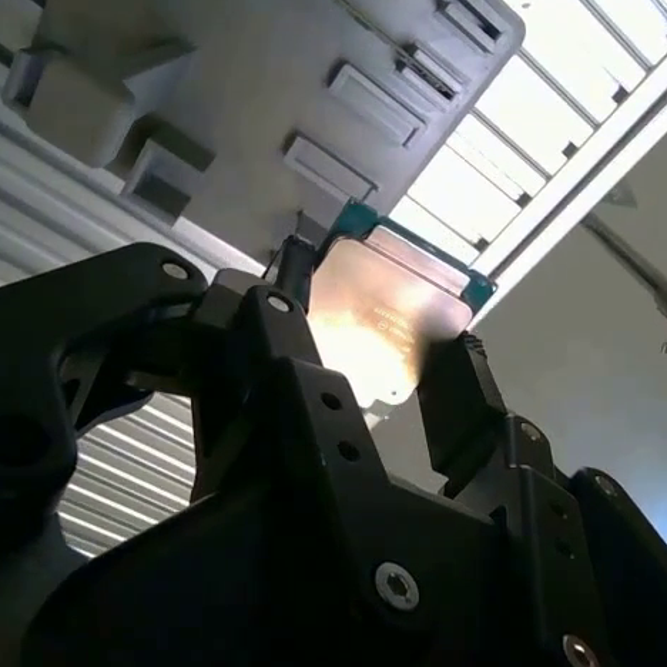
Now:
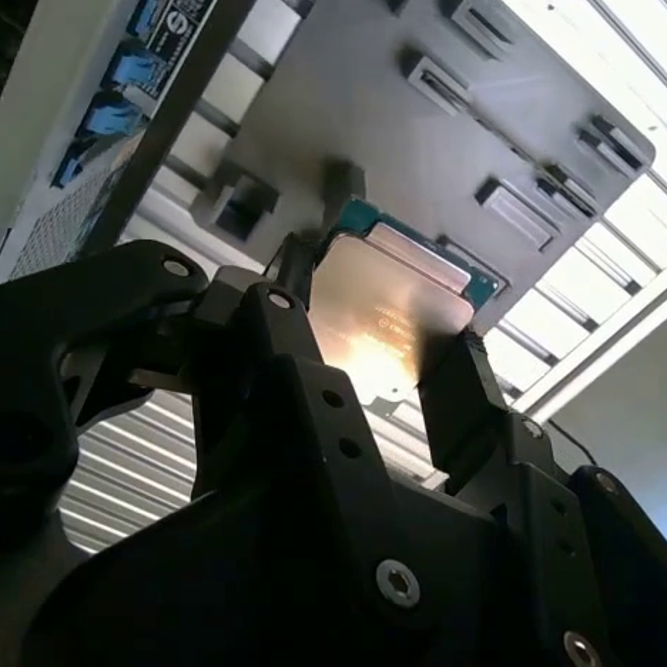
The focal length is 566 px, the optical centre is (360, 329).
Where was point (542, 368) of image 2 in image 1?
hidden
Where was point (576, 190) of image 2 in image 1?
[429, 66]
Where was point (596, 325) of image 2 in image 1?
[487, 244]
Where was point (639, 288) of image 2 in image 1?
[529, 199]
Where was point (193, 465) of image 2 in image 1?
hidden
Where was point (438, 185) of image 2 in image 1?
[285, 70]
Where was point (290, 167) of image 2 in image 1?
[116, 48]
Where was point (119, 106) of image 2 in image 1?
out of view
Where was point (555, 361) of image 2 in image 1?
hidden
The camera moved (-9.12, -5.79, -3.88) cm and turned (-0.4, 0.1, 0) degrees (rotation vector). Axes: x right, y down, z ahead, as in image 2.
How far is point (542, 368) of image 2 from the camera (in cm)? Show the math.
Same point in image 1: hidden, so can't triangulate
Estimated depth ≈ 44.0 cm
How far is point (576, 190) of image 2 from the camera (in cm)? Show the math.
Same point in image 1: (429, 66)
Lens distortion: small
Without the rotation = (429, 66) rotated by (0.4, -0.1, 0) degrees = (428, 61)
Disparity in x = 428 − 576 = -148 px
Pixels from centre = 428 − 360 = 68 px
Depth = (focal length × move right − pixels from centre × move ahead) / disparity = (566 × (-9.12) − 68 × (-3.88)) / (-148) = (-5161.92 − (-263.84)) / (-148) = -4898.08 / (-148) = 33.1 cm
